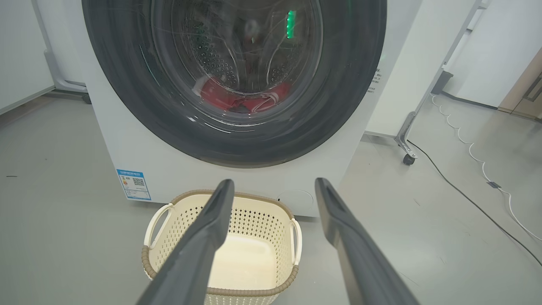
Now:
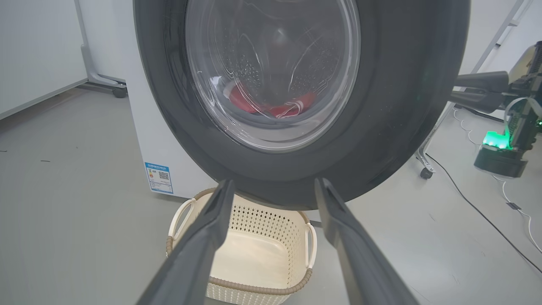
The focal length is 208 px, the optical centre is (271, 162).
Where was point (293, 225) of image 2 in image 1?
[278, 222]
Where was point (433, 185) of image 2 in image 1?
[416, 171]
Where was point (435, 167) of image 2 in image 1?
[417, 153]
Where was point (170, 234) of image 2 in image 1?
[146, 244]
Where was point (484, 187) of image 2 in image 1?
[465, 169]
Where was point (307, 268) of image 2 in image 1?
[293, 265]
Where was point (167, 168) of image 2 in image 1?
[141, 174]
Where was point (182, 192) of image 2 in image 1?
[161, 197]
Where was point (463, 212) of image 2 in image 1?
[446, 194]
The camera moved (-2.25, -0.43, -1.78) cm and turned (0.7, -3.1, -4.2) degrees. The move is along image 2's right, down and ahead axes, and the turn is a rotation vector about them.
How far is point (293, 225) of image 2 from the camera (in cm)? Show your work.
Match in image 1: (278, 222)
Lens distortion: small
Corrected for the turn = (278, 222) rotated by (-0.7, 3.1, 4.2) degrees = (285, 226)
Parallax in x = 285 − 293 = -8 px, too small to triangulate
Estimated depth ≈ 53.3 cm
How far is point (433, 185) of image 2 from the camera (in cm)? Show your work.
Match in image 1: (416, 171)
Lens distortion: small
Corrected for the turn = (416, 171) rotated by (-0.7, 3.1, 4.2) degrees = (432, 185)
Parallax in x = 432 − 433 = -1 px, too small to triangulate
Estimated depth ≈ 103.5 cm
